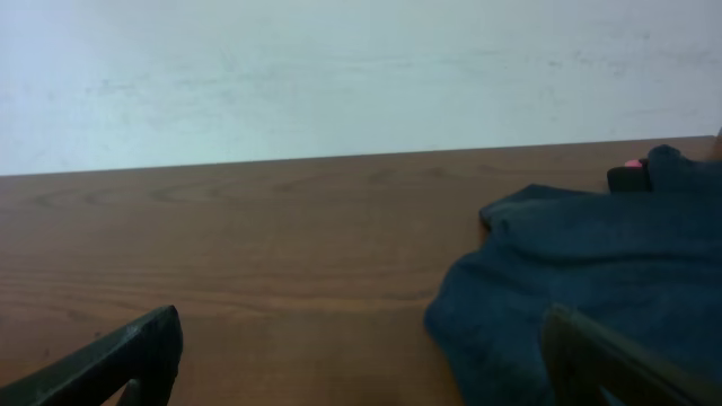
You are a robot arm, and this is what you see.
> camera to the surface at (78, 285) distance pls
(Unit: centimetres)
38.2 cm
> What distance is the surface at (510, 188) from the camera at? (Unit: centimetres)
48.7 cm
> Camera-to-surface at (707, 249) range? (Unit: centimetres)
26.7 cm
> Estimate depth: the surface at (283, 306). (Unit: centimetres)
33.6 cm
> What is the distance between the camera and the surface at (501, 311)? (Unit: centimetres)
28.7 cm
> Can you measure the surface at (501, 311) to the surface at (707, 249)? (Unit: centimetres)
15.4 cm
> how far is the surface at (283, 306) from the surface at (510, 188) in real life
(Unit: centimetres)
33.0 cm
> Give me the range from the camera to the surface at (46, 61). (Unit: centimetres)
56.4 cm
